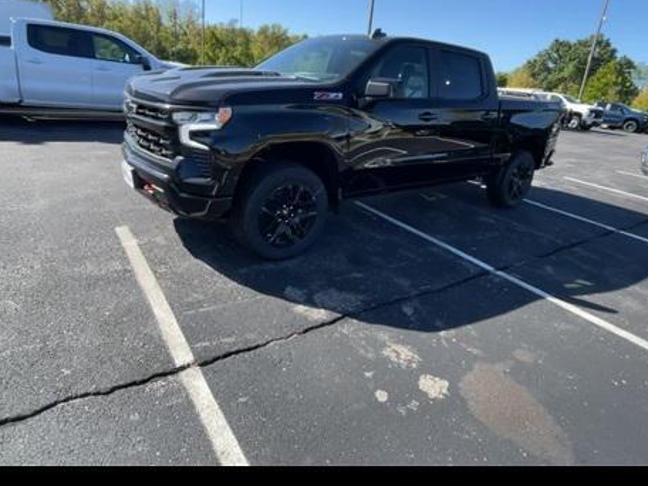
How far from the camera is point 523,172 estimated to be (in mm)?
5425

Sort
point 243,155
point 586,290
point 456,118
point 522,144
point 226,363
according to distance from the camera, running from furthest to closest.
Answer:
point 522,144, point 456,118, point 586,290, point 243,155, point 226,363

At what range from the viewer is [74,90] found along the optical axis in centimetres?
733

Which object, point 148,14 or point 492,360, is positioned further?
point 148,14

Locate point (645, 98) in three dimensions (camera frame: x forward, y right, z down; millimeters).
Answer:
(41681, 36483, -16367)

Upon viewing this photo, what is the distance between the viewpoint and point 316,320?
273 centimetres

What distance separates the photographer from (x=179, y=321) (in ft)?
8.41

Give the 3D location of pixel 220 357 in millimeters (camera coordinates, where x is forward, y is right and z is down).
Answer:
(2306, -599, 659)

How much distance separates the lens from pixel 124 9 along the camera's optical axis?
31679 millimetres

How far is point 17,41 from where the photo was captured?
6.75 meters

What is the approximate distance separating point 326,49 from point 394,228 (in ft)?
6.81

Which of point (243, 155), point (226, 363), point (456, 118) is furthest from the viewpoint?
point (456, 118)

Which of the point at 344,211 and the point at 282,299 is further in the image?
the point at 344,211

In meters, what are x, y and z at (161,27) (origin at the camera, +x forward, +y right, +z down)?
(33.13, -14.67, -19.44)

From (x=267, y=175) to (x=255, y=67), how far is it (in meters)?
1.74

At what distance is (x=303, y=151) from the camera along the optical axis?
323 centimetres

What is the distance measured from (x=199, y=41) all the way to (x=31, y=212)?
37.8 metres

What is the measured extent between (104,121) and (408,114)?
7950 mm

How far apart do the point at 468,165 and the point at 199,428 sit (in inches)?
161

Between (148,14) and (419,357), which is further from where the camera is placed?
(148,14)

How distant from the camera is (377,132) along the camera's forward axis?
3.47 m

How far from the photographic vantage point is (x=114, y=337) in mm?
2358

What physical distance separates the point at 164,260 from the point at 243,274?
69 centimetres
